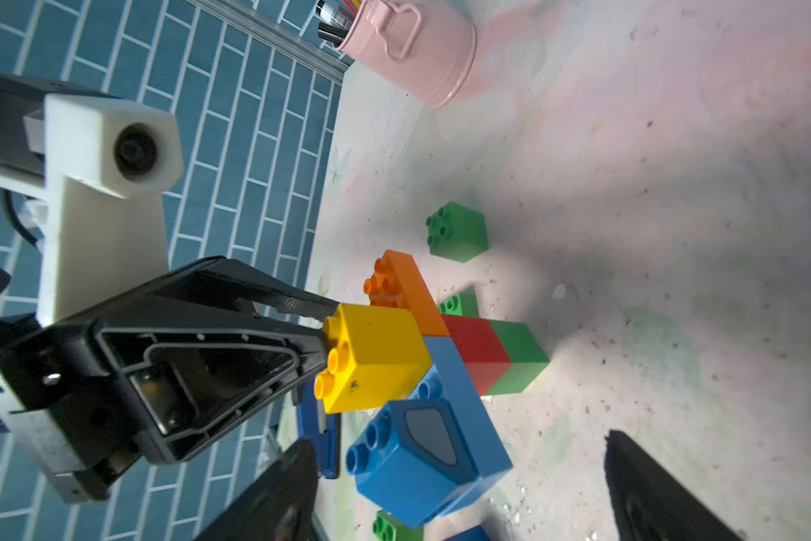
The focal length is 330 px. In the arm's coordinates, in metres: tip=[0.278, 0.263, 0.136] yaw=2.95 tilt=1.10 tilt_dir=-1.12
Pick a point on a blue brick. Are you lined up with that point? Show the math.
Blue brick: pixel (414, 463)
Where the gripper would land if lowered vertically: (637, 420)
Gap right in the picture ≈ -0.025 m
Gap up in the picture ≈ -0.008 m
Picture right, in the arm's axes = (cos(yaw), sin(yaw)) = (cos(2.95), sin(2.95)) = (-0.982, 0.190)
Picture up, in the arm's axes = (-sin(yaw), cos(yaw)) = (-0.190, -0.982)
Move = gap right · picture right + gap up · picture up = -0.025 · (-0.982, 0.190) + (-0.008) · (-0.190, -0.982) = (0.026, 0.003) m
Goal = tip + move = (0.278, 0.263) + (0.026, 0.003) = (0.304, 0.266) m
Length of the move = √(0.026² + 0.003²) = 0.026 m
Lined up (within 0.02 m)? 0.026 ≥ 0.02, so no
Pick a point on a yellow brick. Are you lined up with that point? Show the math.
Yellow brick: pixel (376, 358)
Where the gripper would land if lowered vertically: (637, 420)
Gap right in the picture ≈ -0.046 m
Gap up in the picture ≈ 0.025 m
Picture right, in the arm's axes = (cos(yaw), sin(yaw)) = (cos(2.95), sin(2.95)) = (-0.982, 0.190)
Picture up, in the arm's axes = (-sin(yaw), cos(yaw)) = (-0.190, -0.982)
Move = gap right · picture right + gap up · picture up = -0.046 · (-0.982, 0.190) + 0.025 · (-0.190, -0.982) = (0.040, -0.033) m
Goal = tip + move = (0.278, 0.263) + (0.040, -0.033) = (0.318, 0.230) m
Length of the move = √(0.040² + (-0.033)²) = 0.052 m
Lined up (within 0.02 m)? 0.052 ≥ 0.02, so no
